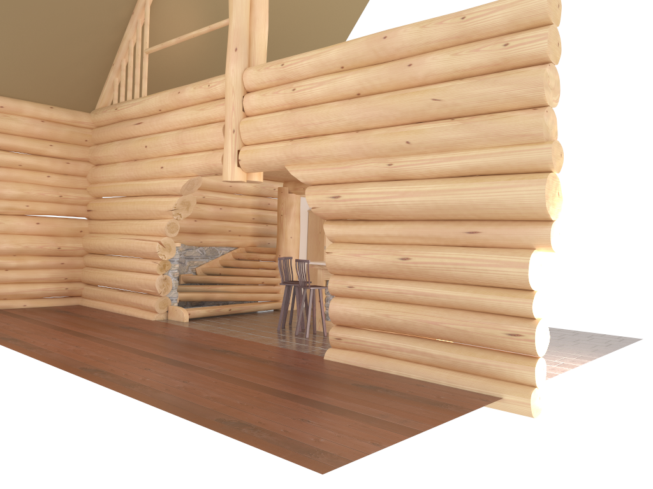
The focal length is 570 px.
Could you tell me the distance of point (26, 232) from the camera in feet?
39.5

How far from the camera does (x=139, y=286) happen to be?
36.9 ft

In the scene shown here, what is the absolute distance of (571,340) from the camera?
33.6 ft

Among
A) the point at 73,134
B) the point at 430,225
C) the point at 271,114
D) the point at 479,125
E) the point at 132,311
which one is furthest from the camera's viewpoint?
the point at 73,134

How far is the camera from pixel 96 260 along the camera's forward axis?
12.5 m

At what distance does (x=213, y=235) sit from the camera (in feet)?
44.1

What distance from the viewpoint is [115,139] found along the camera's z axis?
12391 mm

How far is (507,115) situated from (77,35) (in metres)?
9.34

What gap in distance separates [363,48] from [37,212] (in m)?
8.38

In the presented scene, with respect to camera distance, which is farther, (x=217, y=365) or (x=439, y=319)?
(x=217, y=365)

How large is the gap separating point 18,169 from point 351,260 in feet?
27.0

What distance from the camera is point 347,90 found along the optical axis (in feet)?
26.1

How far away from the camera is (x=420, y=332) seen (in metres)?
6.94

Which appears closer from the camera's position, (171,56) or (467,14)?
(467,14)

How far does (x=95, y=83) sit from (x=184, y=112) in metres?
3.39

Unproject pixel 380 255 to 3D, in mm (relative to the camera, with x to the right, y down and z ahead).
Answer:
(701, 145, 7352)

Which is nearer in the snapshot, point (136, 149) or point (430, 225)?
point (430, 225)

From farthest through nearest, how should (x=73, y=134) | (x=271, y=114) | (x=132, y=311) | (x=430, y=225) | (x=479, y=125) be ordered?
(x=73, y=134) > (x=132, y=311) > (x=271, y=114) > (x=430, y=225) > (x=479, y=125)

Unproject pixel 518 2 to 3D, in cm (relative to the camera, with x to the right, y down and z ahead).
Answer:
(212, -268, 626)

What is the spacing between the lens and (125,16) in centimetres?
1190

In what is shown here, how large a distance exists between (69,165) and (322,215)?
729 centimetres

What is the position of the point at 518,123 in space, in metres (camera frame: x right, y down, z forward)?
(2.10, -1.32, 6.18)

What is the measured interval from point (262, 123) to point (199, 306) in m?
5.84
